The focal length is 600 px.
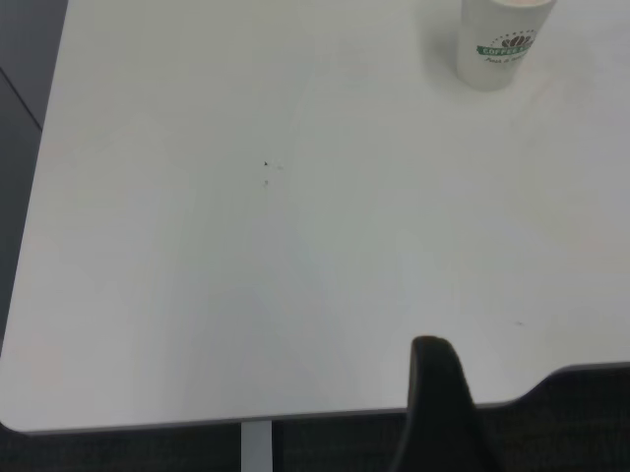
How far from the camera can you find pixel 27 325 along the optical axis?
51.2 centimetres

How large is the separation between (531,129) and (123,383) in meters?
0.44

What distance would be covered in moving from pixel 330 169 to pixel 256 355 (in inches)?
7.49

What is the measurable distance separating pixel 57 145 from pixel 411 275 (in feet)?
1.19

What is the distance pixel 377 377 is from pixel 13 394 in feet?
0.96

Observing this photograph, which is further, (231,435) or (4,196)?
(231,435)

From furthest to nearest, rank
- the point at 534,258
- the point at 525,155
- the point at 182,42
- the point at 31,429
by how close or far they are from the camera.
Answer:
the point at 182,42 > the point at 525,155 > the point at 534,258 > the point at 31,429

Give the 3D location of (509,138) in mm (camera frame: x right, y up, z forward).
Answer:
(180, 101, 582)

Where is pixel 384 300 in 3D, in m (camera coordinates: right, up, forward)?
(0.053, -0.049, 0.514)

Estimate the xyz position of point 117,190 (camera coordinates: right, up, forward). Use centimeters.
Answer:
(-19.1, 5.0, 56.8)

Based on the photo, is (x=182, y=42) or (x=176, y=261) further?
(x=182, y=42)

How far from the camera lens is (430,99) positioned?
605 mm

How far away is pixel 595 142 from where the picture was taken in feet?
1.90

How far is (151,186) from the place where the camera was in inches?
22.41

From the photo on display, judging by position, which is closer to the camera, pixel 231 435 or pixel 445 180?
pixel 445 180

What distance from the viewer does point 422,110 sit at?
59.9cm

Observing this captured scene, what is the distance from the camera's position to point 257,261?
53.3 centimetres

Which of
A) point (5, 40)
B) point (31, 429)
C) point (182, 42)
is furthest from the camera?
point (5, 40)

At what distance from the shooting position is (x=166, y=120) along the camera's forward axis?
0.60 metres

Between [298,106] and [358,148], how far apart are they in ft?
0.26

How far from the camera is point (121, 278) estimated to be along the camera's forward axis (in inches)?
20.81

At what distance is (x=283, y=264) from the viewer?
1.742ft

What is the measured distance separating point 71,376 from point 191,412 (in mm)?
104
